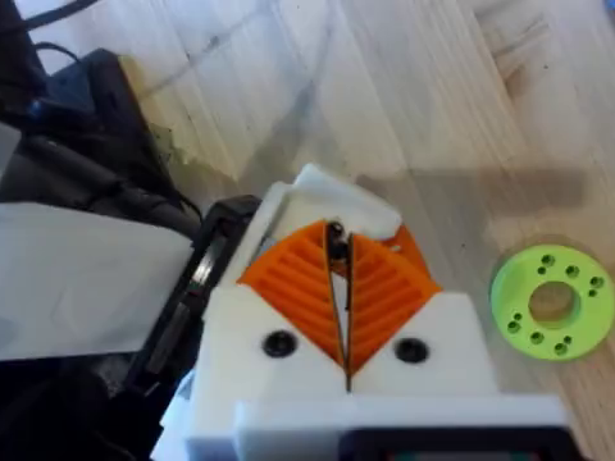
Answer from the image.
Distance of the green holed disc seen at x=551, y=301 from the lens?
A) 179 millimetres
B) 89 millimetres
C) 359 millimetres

C

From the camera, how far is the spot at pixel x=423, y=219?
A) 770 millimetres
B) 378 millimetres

B

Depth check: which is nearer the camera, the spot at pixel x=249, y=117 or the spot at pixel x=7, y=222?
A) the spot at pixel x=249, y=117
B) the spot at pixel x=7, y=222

B

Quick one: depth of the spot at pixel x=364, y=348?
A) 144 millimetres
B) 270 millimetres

A

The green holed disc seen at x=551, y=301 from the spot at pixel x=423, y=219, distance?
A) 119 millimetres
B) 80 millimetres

A

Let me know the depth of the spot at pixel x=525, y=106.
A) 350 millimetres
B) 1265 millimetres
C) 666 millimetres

A

